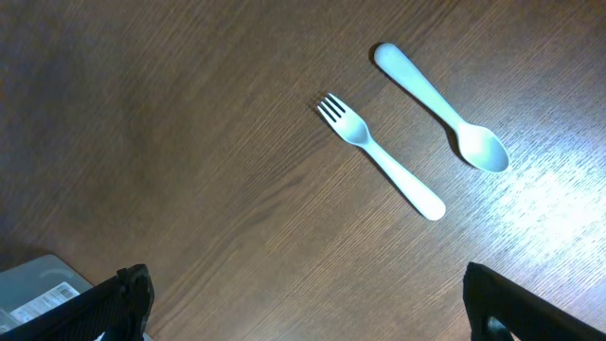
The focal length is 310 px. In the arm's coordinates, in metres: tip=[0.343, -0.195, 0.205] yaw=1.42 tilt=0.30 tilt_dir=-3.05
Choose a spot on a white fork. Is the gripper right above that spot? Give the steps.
White fork: at (347, 124)
Where the gripper would land: (317, 175)
Gap right in the picture: about 0.029 m
Gap up in the picture: about 0.051 m
Picture right, in the arm's axes = (cos(yaw), sin(yaw)) = (cos(1.42), sin(1.42)) = (0.150, 0.989)
Picture up, in the arm's axes = (-sin(yaw), cos(yaw)) = (-0.989, 0.150)
Move = gap right * picture right + gap up * picture up = 0.029 * (0.150, 0.989) + 0.051 * (-0.989, 0.150) = (-0.046, 0.036) m
Target = tip + move = (0.343, -0.195) + (-0.046, 0.036) = (0.297, -0.159) m
Distance to move = sqrt((-0.046)^2 + 0.036^2) = 0.058 m
Lined up (within 0.02 m)? 0.058 >= 0.02, so no
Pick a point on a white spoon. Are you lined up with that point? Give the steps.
White spoon: at (483, 150)
Where the gripper would land: (317, 175)
Gap right in the picture: about 0.154 m
Gap up in the picture: about 0.027 m
Picture right, in the arm's axes = (cos(yaw), sin(yaw)) = (cos(1.42), sin(1.42)) = (0.150, 0.989)
Picture up, in the arm's axes = (-sin(yaw), cos(yaw)) = (-0.989, 0.150)
Move = gap right * picture right + gap up * picture up = 0.154 * (0.150, 0.989) + 0.027 * (-0.989, 0.150) = (-0.004, 0.156) m
Target = tip + move = (0.343, -0.195) + (-0.004, 0.156) = (0.339, -0.039) m
Distance to move = sqrt((-0.004)^2 + 0.156^2) = 0.156 m
Lined up (within 0.02 m)? 0.156 >= 0.02, so no
